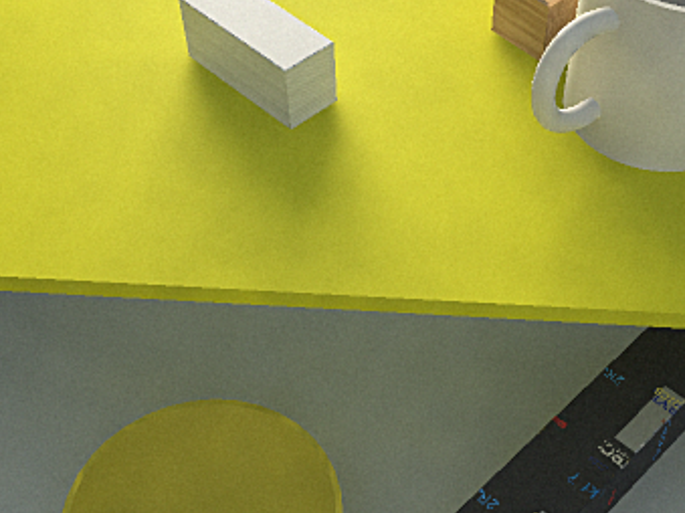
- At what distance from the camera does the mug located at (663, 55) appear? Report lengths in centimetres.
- 42 centimetres
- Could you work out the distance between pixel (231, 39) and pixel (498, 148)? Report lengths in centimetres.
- 13 centimetres
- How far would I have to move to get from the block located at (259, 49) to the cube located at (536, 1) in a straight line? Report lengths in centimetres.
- 13 centimetres
